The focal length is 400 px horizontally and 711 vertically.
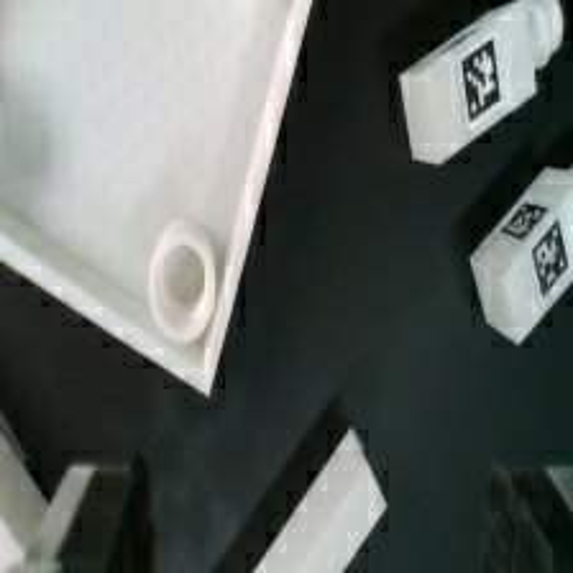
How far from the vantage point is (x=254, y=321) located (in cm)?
24.1

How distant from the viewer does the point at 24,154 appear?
0.673 ft

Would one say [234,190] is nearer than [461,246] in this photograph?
Yes

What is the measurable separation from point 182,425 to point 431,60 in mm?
185

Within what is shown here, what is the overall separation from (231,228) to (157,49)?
65mm

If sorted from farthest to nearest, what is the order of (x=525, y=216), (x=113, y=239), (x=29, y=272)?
1. (x=525, y=216)
2. (x=113, y=239)
3. (x=29, y=272)

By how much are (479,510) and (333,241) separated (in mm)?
160

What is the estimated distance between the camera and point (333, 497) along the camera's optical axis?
242 millimetres

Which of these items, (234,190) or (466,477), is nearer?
(234,190)

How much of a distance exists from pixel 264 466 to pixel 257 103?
12.5 cm

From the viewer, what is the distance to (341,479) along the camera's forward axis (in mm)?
244

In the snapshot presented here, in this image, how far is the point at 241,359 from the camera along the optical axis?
0.24 meters

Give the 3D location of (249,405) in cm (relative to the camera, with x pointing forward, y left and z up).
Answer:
(24.7, 2.5, -4.3)

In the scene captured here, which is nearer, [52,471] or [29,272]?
[29,272]

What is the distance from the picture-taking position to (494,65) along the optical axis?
221mm

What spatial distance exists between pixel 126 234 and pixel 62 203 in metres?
0.03

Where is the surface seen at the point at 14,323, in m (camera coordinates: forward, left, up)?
(0.215, 0.147, -0.012)

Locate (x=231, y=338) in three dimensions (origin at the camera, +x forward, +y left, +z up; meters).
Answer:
(0.240, 0.035, -0.019)

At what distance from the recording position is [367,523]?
9.40 inches

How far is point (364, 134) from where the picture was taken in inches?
9.52

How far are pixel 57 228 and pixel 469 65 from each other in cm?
22.4

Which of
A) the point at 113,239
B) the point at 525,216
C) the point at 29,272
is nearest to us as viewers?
the point at 29,272

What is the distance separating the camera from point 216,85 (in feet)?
0.72
